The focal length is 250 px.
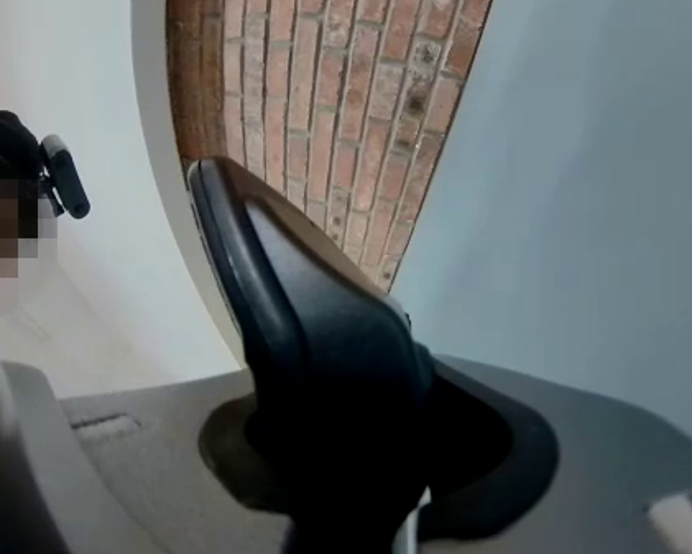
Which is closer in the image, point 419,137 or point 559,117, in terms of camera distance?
point 559,117

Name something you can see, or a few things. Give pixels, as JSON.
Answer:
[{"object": "calculator", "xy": [276, 285]}]

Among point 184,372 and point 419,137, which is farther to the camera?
point 184,372

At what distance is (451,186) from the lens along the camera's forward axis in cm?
38.5

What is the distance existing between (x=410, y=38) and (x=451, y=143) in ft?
0.69

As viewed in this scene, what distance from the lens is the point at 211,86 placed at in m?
0.44

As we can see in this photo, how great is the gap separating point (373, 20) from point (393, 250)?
1.776 ft

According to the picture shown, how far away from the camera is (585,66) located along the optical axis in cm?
9.4

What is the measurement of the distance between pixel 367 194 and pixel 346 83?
0.25 meters

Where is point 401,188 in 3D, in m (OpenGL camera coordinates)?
(0.126, 0.201, -0.530)

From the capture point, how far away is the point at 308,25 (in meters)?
0.32

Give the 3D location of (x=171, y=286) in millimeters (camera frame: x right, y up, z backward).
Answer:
(-662, -57, -877)

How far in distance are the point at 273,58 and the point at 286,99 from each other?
0.292 feet

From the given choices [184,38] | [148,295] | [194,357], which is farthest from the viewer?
[194,357]

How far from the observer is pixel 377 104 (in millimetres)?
406

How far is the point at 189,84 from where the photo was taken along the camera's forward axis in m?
0.44

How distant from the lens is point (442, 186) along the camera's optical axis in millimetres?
426

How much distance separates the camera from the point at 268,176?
1.935ft
